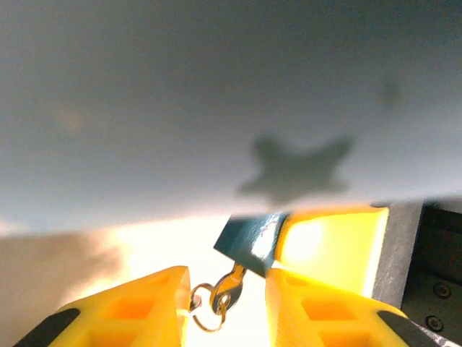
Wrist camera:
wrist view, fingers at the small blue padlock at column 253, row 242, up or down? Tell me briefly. Up in the wrist-cam view.
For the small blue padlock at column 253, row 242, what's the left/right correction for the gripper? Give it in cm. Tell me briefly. 0.7 cm right or so.
